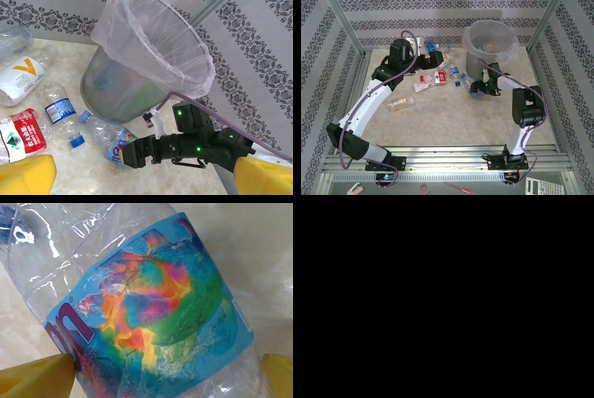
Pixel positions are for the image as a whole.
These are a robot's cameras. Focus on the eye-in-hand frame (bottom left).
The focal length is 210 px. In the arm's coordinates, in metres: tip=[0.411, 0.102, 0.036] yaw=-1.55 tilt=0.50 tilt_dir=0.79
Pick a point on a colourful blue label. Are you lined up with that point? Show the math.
Colourful blue label: at (156, 310)
Going straight down, the gripper lands at: (167, 364)
Gap right in the picture ≈ 0.005 m, after correcting for the viewing angle (in raw pixels, the point is left of the landing spot)
Gap up in the picture ≈ 0.031 m
Picture right, in the arm's axes = (cos(yaw), sin(yaw)) = (cos(-1.55), sin(-1.55)) = (0.021, -1.000)
Picture up, in the arm's axes = (-sin(yaw), cos(yaw)) = (1.000, 0.021)
Move = gap right × picture right + gap up × picture up = 0.005 × (0.021, -1.000) + 0.031 × (1.000, 0.021) = (0.031, -0.004) m
Goal = tip + move = (0.411, 0.102) + (0.031, -0.004) = (0.442, 0.098) m
Length of the move = √(0.031² + (-0.004)²) = 0.031 m
Lined up (within 0.02 m)? 0.031 ≥ 0.02, so no
